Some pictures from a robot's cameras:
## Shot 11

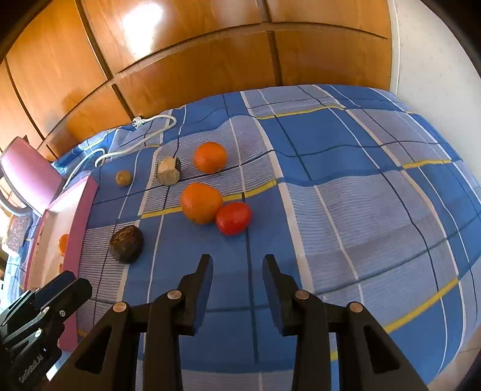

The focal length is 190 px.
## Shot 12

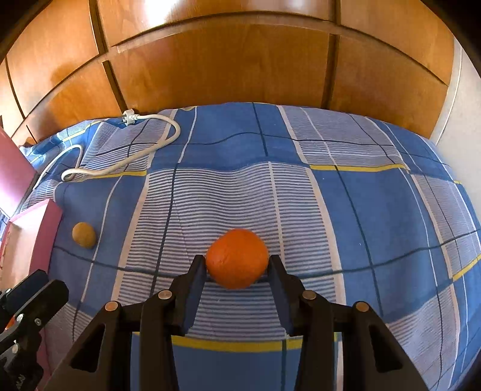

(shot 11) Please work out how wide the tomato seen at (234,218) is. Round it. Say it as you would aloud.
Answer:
three centimetres
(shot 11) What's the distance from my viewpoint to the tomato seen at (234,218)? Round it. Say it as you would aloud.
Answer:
fifteen centimetres
